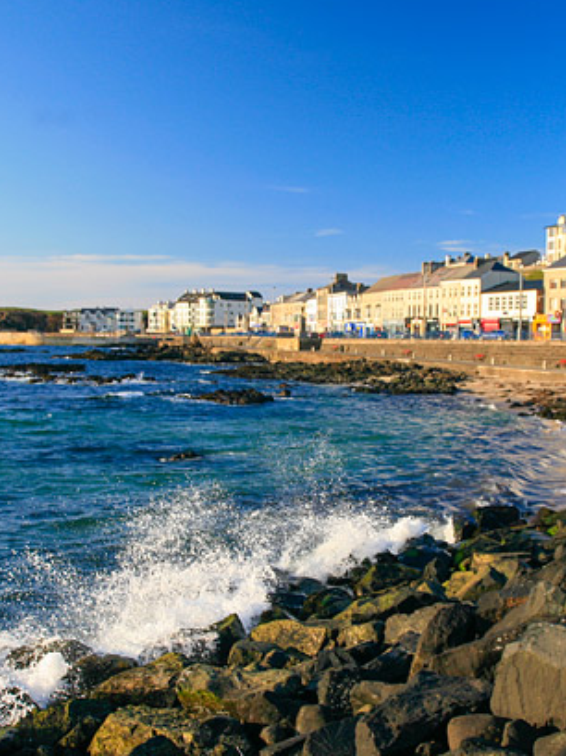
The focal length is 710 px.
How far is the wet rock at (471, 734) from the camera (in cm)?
481.6
